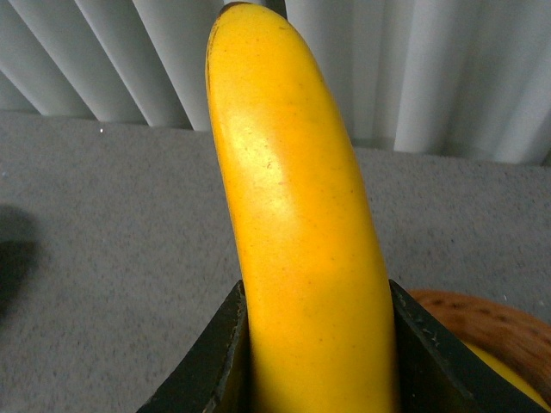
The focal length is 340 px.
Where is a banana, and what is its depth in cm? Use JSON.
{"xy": [314, 273], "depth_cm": 6.9}
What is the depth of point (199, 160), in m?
0.464
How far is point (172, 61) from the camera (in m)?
0.416
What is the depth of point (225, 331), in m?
0.073
